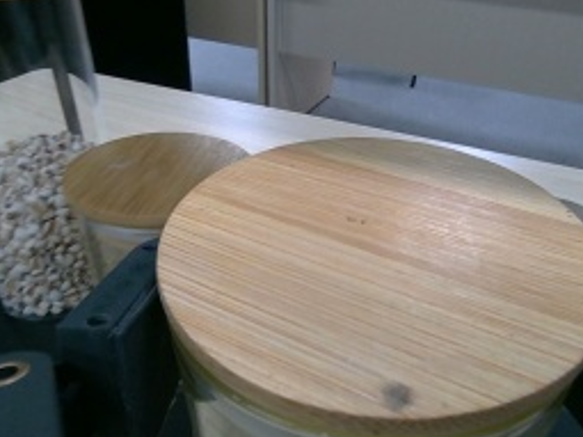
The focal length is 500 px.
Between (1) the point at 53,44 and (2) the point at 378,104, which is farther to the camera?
(2) the point at 378,104

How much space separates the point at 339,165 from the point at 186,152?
0.453ft

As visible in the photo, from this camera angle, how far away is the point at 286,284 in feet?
0.235

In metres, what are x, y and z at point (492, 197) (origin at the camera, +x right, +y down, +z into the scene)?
(0.036, -0.004, 0.088)

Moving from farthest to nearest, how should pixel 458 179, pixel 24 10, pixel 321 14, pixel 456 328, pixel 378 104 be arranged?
pixel 378 104 → pixel 321 14 → pixel 24 10 → pixel 458 179 → pixel 456 328

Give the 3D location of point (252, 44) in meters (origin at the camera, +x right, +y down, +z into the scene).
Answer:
(-0.134, -0.611, 1.769)

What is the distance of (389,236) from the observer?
0.080 meters

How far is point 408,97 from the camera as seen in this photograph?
2.321 m

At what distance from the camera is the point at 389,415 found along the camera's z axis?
2.12 inches

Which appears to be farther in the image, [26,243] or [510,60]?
[510,60]

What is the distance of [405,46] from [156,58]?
2.618 feet

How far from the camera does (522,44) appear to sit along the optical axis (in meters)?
1.485

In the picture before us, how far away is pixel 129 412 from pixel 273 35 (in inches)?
71.82

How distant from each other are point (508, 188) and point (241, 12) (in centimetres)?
179.8

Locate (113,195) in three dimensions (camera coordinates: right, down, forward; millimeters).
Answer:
(-66, -8, 189)

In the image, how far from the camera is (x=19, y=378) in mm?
63

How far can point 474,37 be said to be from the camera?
5.025ft

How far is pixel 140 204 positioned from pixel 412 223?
0.127 metres

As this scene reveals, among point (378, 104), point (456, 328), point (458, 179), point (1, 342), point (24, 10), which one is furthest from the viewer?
point (378, 104)

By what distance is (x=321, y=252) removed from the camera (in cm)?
7.7

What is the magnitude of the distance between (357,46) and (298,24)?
225 mm

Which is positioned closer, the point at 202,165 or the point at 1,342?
the point at 202,165

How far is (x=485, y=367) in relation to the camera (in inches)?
2.32
